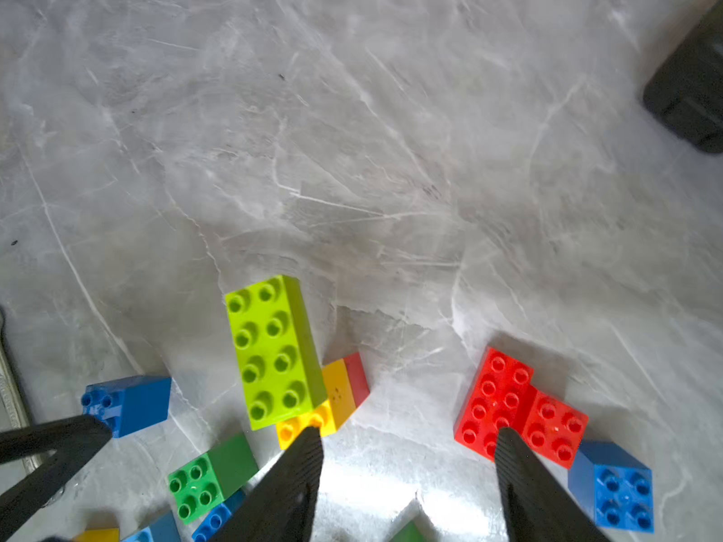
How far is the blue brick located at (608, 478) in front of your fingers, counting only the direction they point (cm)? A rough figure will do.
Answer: 4 centimeters.
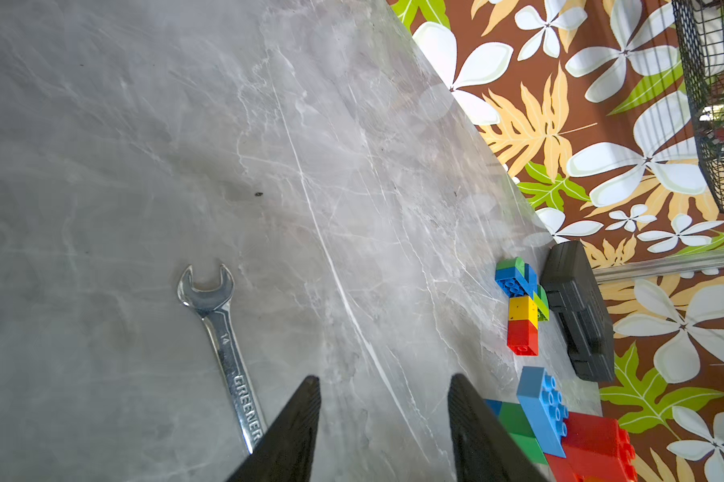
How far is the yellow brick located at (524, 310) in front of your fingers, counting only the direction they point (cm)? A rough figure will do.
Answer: 26 centimeters.
